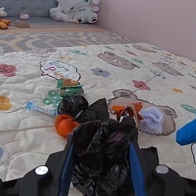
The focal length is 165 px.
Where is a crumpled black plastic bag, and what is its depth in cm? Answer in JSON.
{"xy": [105, 157], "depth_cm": 10.4}
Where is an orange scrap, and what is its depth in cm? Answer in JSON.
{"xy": [64, 125], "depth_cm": 31.3}
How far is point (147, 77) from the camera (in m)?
0.774
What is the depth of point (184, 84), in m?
0.856
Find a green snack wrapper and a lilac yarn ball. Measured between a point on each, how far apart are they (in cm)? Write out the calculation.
Green snack wrapper: pixel (68, 83), depth ≈ 46.9 cm
Lilac yarn ball: pixel (151, 118), depth ≈ 39.4 cm
Difference across the image ≈ 23.7 cm
Depth difference = 46.9 − 39.4 = 7.5 cm
Total distance = √(difference across the image² + depth difference²) = √(23.7² + 7.5²) = 24.9 cm
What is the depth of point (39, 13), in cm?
186.5
